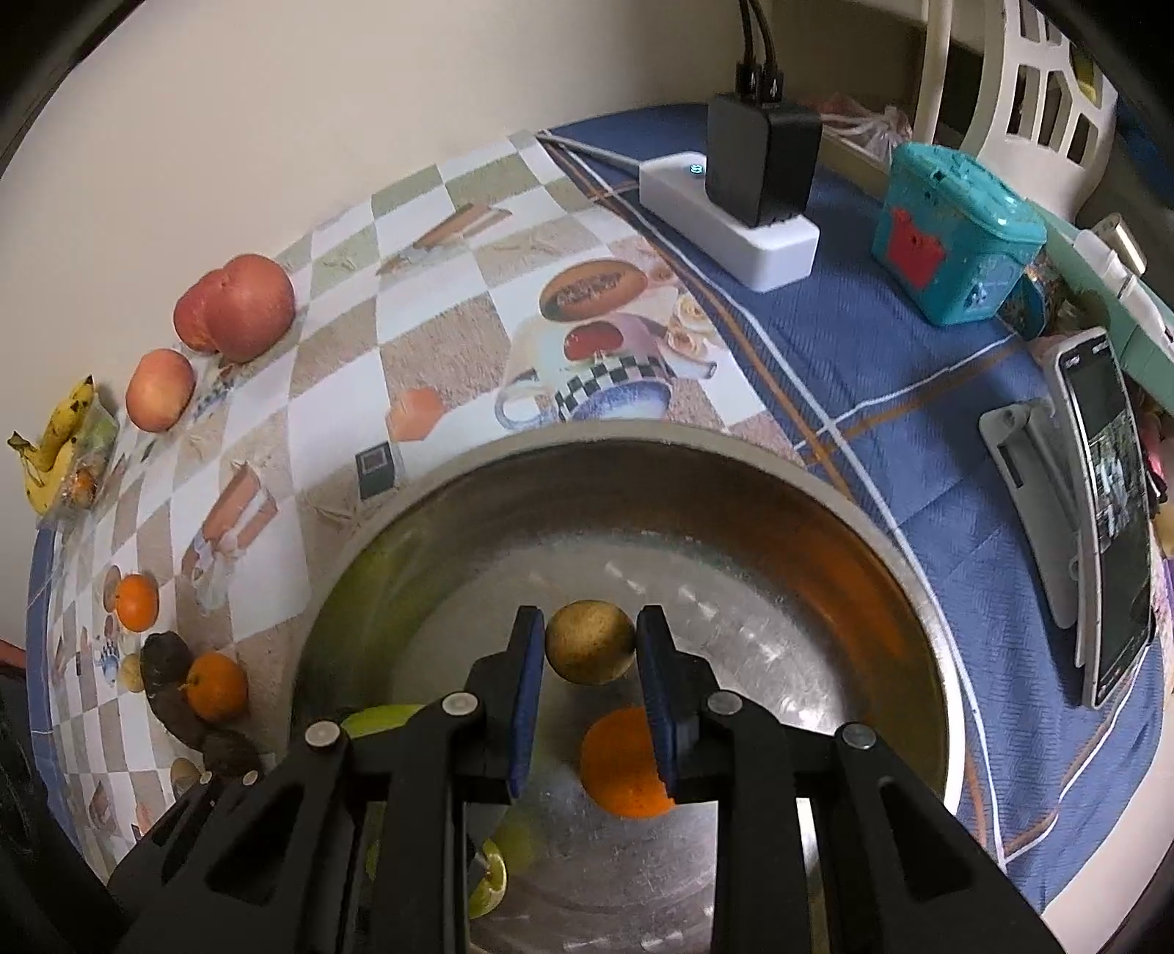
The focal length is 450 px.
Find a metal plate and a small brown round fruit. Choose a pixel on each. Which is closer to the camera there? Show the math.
Metal plate: pixel (768, 574), depth: about 14.5 cm
Small brown round fruit: pixel (588, 634), depth: about 11.8 cm
Depths: 11.8 < 14.5
Answer: small brown round fruit
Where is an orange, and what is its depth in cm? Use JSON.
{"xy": [617, 763], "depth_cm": 11.0}
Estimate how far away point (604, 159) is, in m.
0.273
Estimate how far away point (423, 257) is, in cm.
26.0
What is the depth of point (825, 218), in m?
0.219
